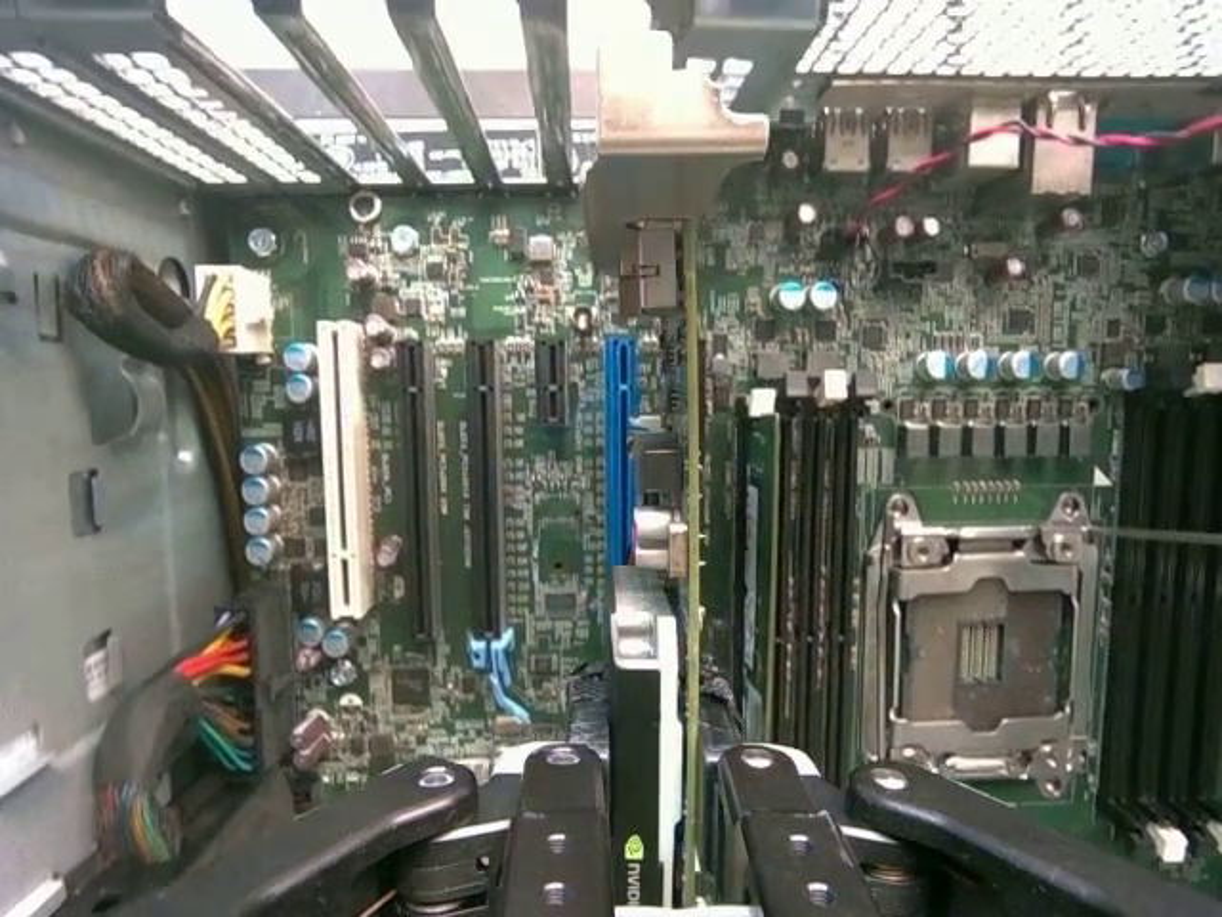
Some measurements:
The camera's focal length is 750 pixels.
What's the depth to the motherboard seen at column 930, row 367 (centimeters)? around 22.2 cm
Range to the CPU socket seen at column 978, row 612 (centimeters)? around 23.9 cm
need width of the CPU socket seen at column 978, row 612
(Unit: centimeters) around 7.8 cm
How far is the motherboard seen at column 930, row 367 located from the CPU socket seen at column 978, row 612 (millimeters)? around 81 mm
